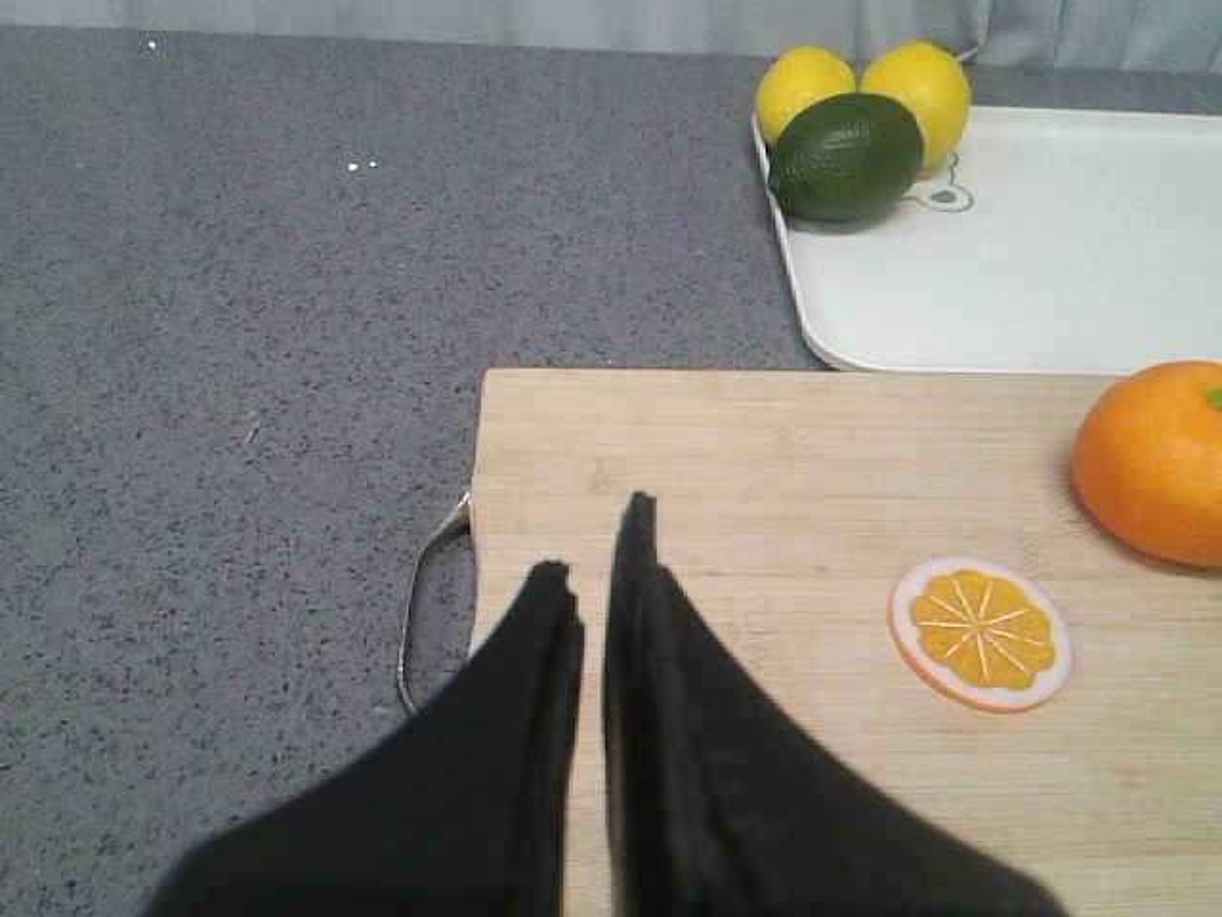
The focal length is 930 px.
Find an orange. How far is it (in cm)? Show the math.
Position in the image: (1148, 449)
Edges: (1147, 369), (1147, 553)
Apparent size = 553 − 369 = 184 px
True size ≈ 6.6 cm
Distance = focal length × true size ÷ apparent size = 930 × 6.6 ÷ 184 = 33.4 cm
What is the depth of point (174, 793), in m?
0.277
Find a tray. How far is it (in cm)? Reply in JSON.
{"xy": [1058, 249], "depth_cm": 51.7}
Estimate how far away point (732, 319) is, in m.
0.459
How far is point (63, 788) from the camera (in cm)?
27.6
